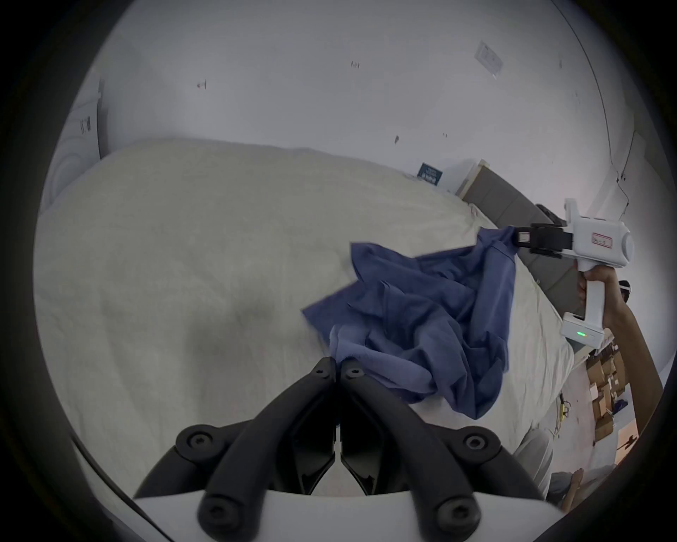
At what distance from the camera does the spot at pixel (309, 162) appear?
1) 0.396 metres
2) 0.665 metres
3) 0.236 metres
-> 2
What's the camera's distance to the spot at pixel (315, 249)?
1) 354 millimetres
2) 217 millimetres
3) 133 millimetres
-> 1
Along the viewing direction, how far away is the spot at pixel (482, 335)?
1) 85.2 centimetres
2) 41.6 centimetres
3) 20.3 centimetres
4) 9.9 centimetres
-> 3
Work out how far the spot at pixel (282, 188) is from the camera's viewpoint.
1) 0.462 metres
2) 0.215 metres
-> 1
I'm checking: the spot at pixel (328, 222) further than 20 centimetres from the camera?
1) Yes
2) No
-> 1
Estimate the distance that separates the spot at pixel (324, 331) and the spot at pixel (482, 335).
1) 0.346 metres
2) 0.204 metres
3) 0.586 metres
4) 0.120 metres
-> 2
